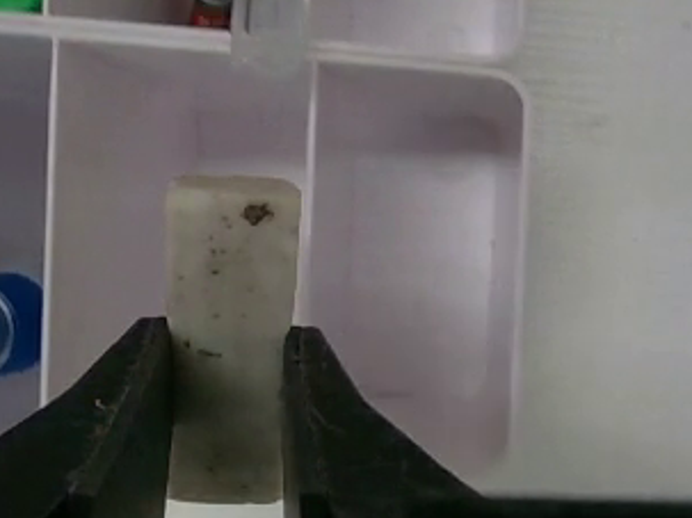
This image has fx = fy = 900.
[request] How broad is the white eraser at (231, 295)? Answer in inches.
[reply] 0.7 in
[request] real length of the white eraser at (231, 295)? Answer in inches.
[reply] 2.1 in
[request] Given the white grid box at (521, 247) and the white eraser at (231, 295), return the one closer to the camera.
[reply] The white eraser
